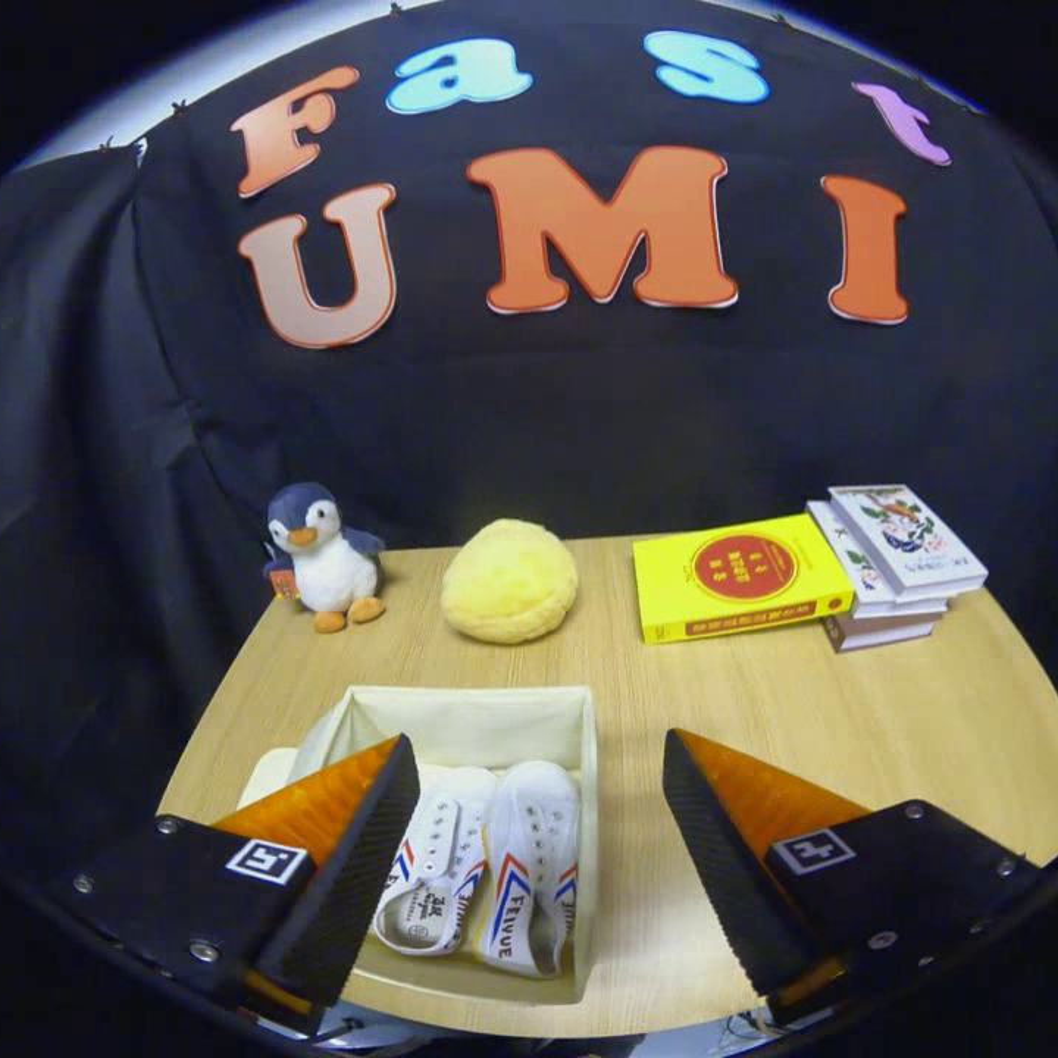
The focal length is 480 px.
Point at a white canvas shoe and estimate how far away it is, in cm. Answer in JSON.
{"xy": [437, 872], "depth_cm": 28.3}
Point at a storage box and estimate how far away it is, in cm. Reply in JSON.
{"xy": [476, 729], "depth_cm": 34.2}
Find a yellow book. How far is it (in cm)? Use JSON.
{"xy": [736, 578], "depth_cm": 55.3}
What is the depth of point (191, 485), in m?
0.817
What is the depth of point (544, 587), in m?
0.533
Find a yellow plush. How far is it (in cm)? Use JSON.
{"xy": [509, 582], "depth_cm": 52.4}
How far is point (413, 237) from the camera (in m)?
0.565
